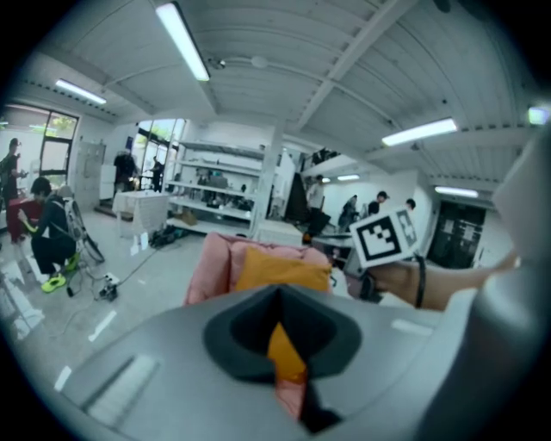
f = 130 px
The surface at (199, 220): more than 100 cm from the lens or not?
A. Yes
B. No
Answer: A. Yes
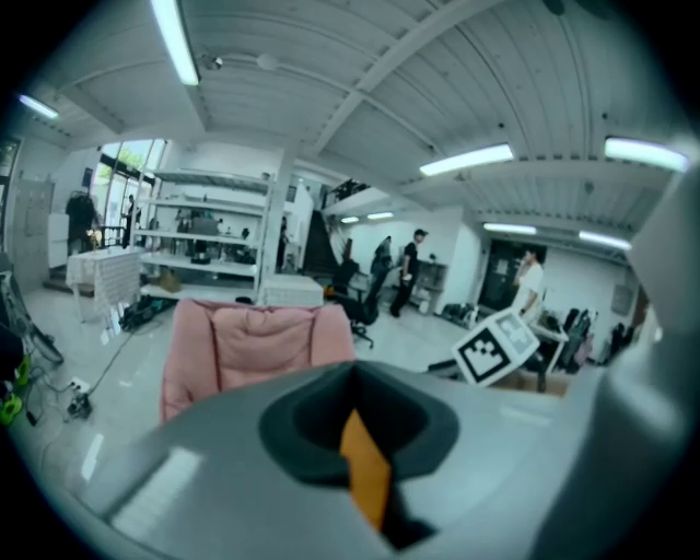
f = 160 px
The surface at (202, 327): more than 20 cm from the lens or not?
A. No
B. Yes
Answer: B. Yes
